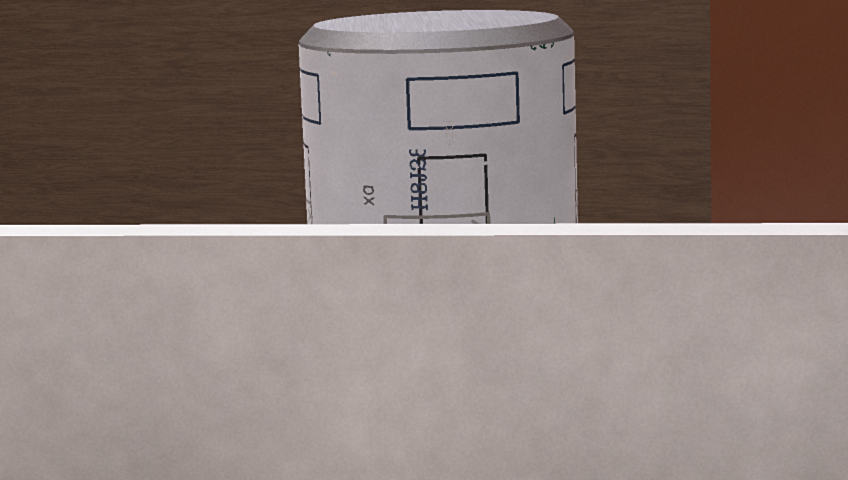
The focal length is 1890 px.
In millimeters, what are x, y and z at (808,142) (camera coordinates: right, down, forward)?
(328, -83, 1607)

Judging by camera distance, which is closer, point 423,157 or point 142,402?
point 142,402

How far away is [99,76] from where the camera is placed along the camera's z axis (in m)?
3.55

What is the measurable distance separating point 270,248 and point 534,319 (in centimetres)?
5.8

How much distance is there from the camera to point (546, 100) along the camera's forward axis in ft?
1.60

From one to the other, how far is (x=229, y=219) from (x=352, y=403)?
3.15 meters

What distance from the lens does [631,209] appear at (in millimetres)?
3338

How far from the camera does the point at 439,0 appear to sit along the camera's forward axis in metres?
3.35

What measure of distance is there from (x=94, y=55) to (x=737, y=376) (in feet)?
10.65

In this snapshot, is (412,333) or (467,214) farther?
(467,214)

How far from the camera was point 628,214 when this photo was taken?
3.34 m

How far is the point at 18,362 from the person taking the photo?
0.42 metres

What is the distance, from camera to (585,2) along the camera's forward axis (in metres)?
3.29

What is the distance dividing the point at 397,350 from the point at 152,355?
0.06 meters

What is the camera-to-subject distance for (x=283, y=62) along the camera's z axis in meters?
3.45

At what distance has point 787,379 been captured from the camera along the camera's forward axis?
1.280 feet

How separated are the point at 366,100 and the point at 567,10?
9.360ft

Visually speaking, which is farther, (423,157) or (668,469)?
(423,157)

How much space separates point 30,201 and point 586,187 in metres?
1.09

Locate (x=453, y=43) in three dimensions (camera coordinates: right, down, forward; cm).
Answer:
(0.7, -4.9, 47.3)

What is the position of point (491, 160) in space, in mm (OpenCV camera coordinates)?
(17, -20, 480)
